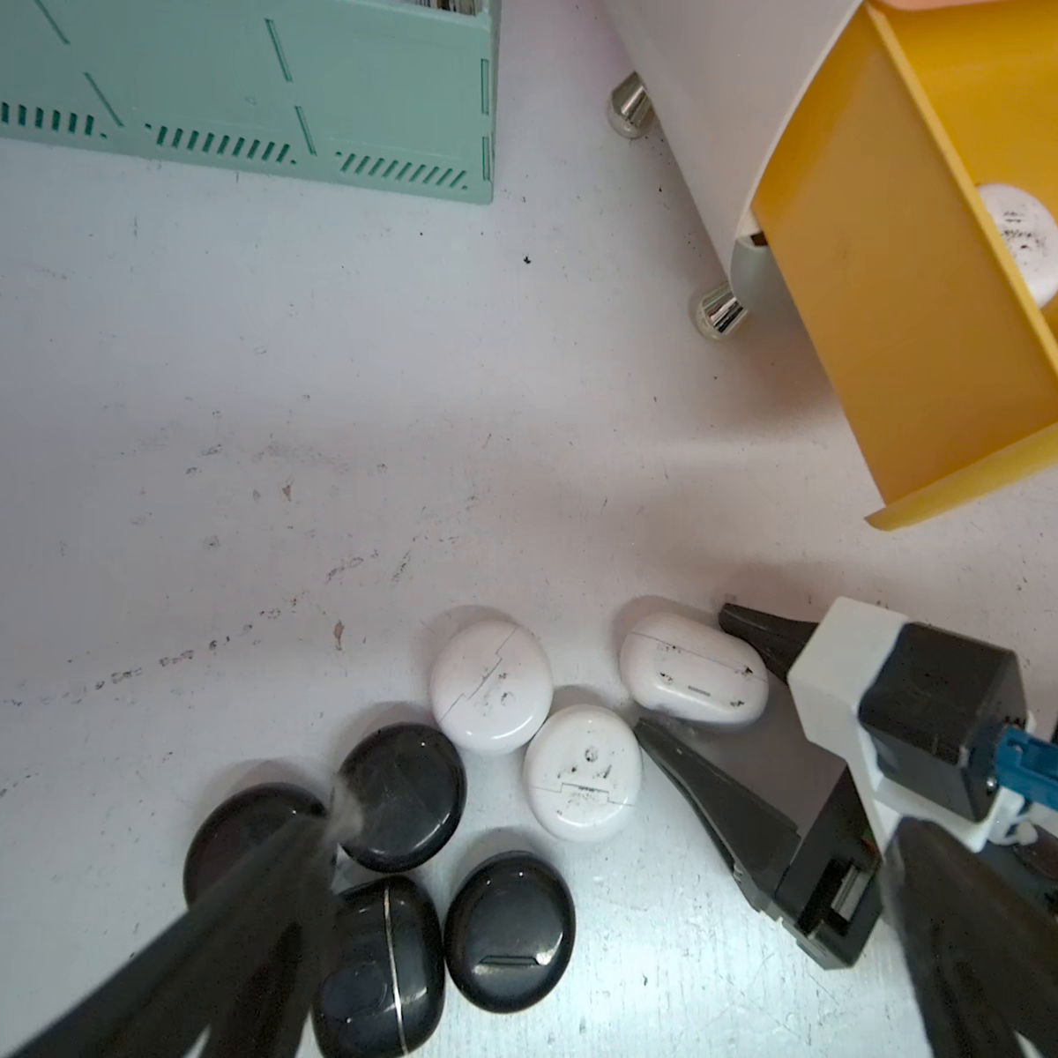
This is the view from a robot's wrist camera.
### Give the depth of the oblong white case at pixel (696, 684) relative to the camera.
24.7 centimeters.

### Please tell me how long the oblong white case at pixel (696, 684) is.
6.6 centimeters.

